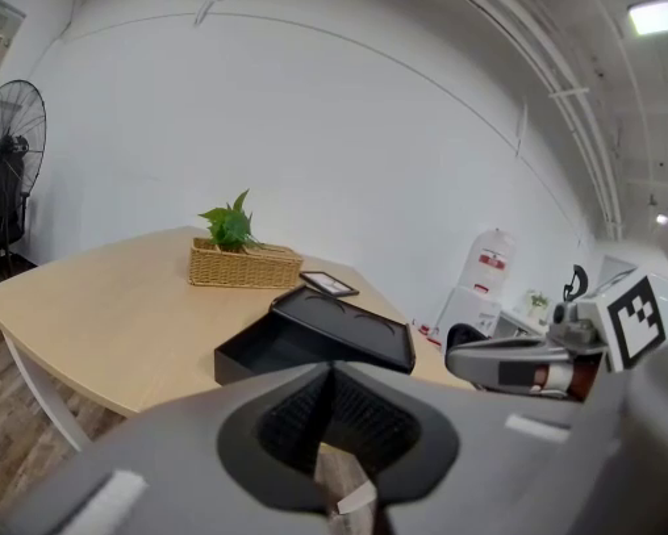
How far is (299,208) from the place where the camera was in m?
1.047

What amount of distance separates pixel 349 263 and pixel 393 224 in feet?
1.216

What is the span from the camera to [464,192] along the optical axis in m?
1.242

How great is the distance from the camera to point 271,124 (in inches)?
34.77

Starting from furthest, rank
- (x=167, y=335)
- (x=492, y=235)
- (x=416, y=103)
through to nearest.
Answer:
(x=492, y=235), (x=416, y=103), (x=167, y=335)

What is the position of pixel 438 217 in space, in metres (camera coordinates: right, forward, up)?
(0.710, 1.248, 0.339)

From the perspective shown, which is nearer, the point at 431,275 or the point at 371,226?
the point at 371,226

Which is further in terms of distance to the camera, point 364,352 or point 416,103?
point 416,103

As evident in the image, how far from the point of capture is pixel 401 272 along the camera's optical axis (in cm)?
130.1

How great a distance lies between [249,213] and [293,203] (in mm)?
249

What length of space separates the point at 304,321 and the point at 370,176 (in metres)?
1.020

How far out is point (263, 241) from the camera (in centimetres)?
105.3

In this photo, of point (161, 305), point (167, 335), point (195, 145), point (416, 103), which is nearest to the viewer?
point (167, 335)

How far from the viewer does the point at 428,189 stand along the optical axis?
117.6 centimetres

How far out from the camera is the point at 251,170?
934 millimetres

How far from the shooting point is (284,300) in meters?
0.337

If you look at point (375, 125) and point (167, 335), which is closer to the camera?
point (167, 335)

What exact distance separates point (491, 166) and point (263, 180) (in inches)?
65.29

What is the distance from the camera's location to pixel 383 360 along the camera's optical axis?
266 millimetres

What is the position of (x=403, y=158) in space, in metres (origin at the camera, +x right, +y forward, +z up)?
(0.421, 1.085, 0.659)

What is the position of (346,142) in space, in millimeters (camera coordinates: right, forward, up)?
(74, 994, 692)

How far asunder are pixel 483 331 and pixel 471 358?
1.576m

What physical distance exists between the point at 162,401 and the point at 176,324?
0.156m
